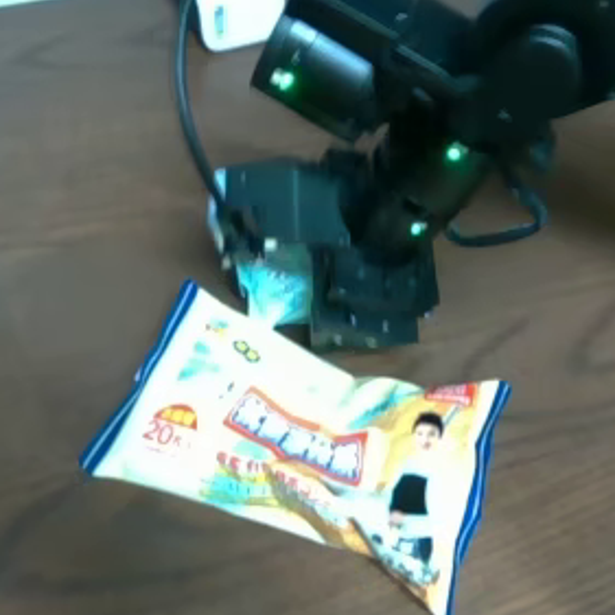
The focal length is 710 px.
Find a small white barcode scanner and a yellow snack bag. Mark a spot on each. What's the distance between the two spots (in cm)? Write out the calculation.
Small white barcode scanner: at (237, 9), depth ≈ 65.7 cm
Yellow snack bag: at (335, 456), depth ≈ 41.4 cm
Gap in the image plane ≈ 36.3 cm
Depth gap = 65.7 - 41.4 = 24.3 cm
Straight-line distance = sqrt(gap in the image plane^2 + depth gap^2) = sqrt(36.3^2 + 24.3^2) = 43.7 cm
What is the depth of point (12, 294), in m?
0.490
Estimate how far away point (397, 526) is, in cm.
39.3
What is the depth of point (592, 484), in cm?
43.1
